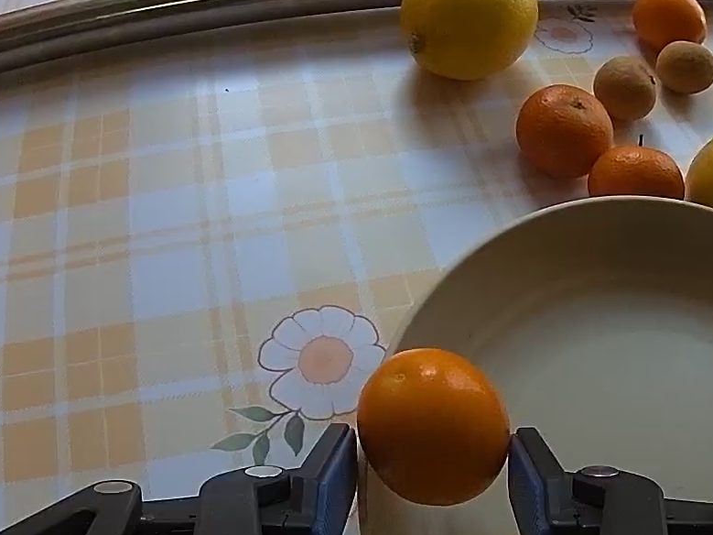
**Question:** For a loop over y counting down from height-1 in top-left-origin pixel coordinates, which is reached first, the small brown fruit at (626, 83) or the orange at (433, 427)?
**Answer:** the orange

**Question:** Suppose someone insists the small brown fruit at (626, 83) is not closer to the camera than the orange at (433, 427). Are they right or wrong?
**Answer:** right

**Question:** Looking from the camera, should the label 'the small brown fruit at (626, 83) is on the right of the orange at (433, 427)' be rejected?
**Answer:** no

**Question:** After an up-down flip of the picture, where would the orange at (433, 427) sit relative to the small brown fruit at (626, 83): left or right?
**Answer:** left

